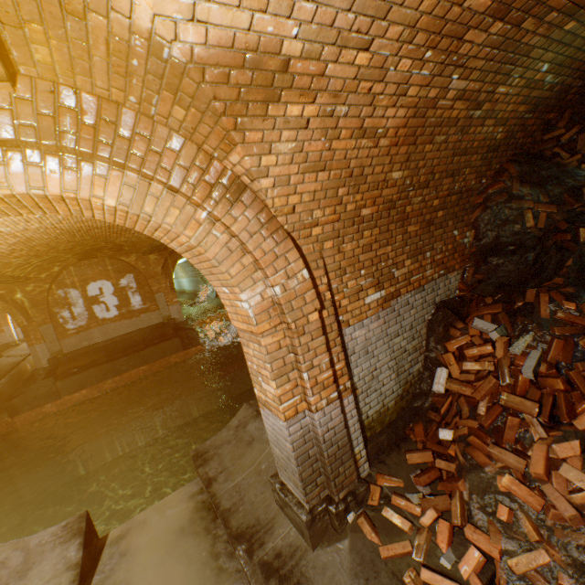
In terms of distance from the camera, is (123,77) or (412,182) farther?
(412,182)

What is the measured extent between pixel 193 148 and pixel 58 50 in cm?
89

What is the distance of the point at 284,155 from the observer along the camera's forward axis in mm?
2414

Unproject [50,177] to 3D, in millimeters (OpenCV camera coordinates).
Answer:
(-1653, -784, 2000)

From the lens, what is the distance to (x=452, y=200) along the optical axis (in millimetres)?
4426

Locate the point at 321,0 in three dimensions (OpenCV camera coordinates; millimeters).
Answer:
(160, -1626, 1629)

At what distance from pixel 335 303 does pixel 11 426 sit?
15041mm

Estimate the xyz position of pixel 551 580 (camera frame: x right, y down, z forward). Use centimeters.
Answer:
(217, 241, 245)

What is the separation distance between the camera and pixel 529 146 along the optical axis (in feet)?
16.2

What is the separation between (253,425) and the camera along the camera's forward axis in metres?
5.40

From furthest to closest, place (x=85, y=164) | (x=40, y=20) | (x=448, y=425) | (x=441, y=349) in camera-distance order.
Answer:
(x=441, y=349), (x=448, y=425), (x=85, y=164), (x=40, y=20)

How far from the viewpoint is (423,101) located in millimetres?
2828

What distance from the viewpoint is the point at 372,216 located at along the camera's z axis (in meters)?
3.53

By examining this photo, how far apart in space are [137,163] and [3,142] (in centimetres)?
73

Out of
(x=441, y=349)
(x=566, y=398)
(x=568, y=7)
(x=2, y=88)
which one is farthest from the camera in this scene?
(x=441, y=349)

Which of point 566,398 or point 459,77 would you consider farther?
point 566,398

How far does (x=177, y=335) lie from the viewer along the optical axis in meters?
14.7

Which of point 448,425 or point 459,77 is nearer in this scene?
point 459,77

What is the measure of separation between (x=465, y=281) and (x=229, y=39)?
472 centimetres

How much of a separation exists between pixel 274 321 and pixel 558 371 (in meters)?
3.10

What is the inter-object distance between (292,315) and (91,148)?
6.68 ft

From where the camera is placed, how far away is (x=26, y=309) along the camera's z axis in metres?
13.2

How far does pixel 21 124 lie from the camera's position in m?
1.81
